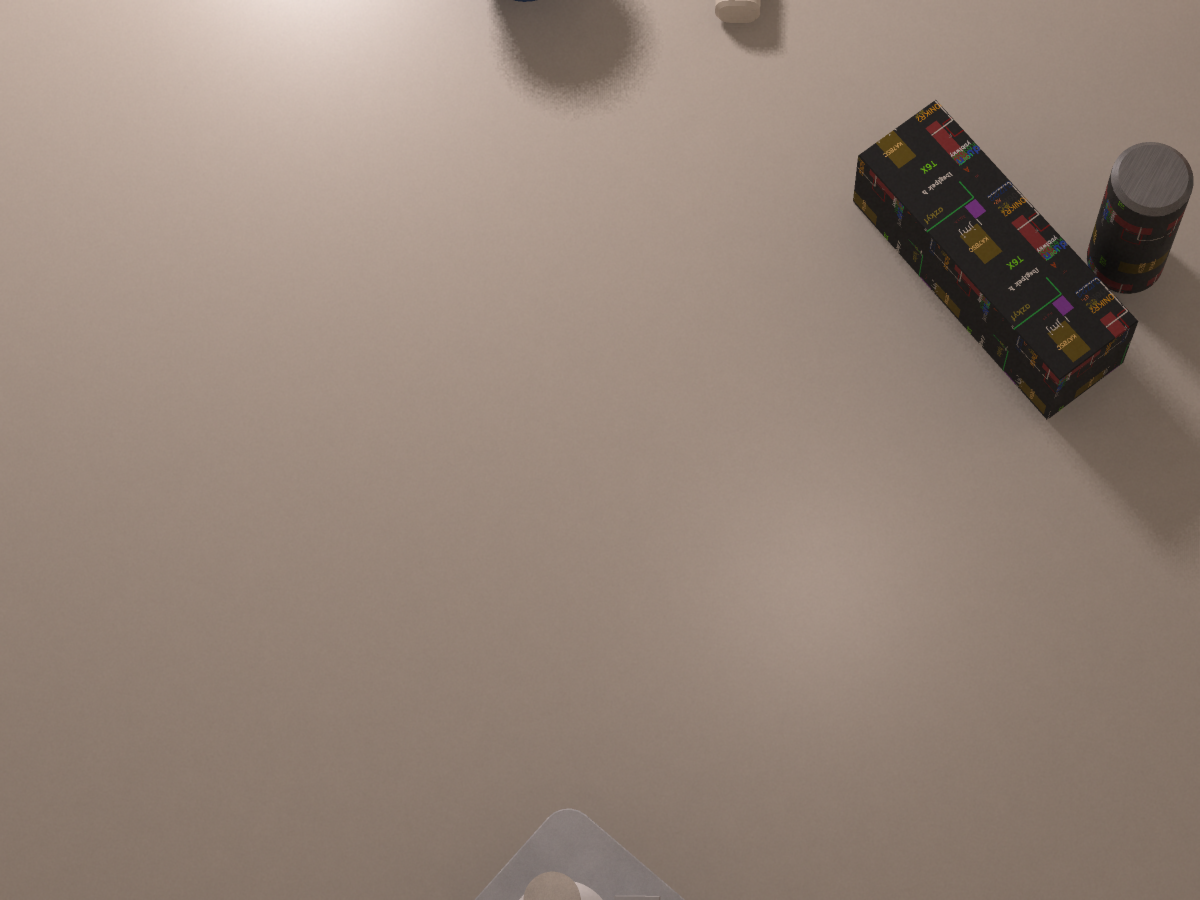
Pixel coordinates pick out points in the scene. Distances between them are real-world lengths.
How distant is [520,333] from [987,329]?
0.318 m

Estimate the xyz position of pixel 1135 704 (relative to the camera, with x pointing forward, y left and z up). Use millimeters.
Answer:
(1852, -349, -166)

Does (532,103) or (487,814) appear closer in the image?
(487,814)

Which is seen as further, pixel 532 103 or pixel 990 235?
pixel 532 103

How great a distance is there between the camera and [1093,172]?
1.985 metres

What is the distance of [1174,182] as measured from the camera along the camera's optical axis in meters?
1.833

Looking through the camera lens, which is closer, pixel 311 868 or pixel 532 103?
pixel 311 868

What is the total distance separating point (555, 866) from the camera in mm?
1731

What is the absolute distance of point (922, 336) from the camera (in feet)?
6.386

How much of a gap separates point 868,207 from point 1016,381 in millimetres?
159

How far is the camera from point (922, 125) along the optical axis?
192.0 cm

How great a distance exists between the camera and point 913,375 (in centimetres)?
193.7

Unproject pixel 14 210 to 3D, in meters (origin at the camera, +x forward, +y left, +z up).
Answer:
(2.004, 0.412, 0.169)

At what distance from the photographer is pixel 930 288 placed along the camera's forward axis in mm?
1957

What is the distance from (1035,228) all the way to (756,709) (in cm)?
36.9

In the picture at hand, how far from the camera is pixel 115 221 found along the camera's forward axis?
199.8cm

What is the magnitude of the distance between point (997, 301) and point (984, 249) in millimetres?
38
